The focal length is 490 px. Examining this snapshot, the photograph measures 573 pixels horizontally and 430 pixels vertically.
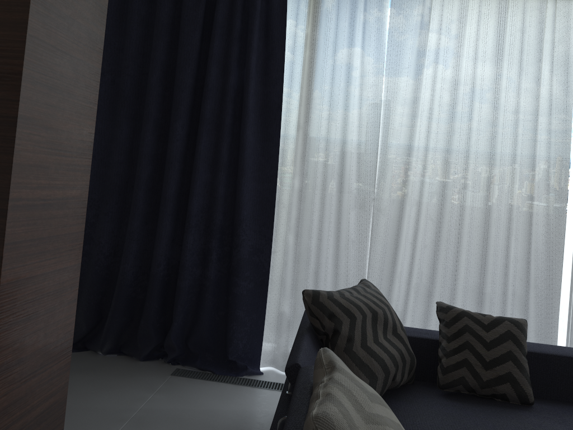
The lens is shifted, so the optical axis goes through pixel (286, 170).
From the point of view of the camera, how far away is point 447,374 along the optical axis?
2.13 m

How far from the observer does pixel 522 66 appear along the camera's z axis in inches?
116

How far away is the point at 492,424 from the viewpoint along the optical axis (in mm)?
1837

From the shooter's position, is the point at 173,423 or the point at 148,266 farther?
the point at 148,266

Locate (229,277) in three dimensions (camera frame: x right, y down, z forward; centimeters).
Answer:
(-35, 66, 307)

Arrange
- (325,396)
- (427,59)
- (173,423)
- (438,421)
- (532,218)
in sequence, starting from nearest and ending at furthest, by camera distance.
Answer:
(325,396), (438,421), (173,423), (532,218), (427,59)

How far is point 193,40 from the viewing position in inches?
122

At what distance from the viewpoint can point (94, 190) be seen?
3.17 meters

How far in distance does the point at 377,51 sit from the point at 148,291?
6.72 feet

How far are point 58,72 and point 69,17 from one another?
0.20 meters

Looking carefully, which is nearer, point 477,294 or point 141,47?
point 477,294

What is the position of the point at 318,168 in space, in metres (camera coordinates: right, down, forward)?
(0.20, -0.02, 3.11)

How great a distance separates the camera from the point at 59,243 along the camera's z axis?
1.76 meters

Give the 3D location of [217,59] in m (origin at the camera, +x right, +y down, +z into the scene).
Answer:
(-0.43, -0.70, 3.09)

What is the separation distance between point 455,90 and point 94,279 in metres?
2.51

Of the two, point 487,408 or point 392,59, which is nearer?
point 487,408

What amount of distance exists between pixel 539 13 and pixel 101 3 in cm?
244

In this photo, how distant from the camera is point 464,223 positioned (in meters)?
2.95

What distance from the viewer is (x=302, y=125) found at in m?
3.09

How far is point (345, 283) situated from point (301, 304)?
0.30m

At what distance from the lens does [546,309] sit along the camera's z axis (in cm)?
288

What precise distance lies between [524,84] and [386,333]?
1.80 meters

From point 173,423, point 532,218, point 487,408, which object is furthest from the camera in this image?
point 532,218
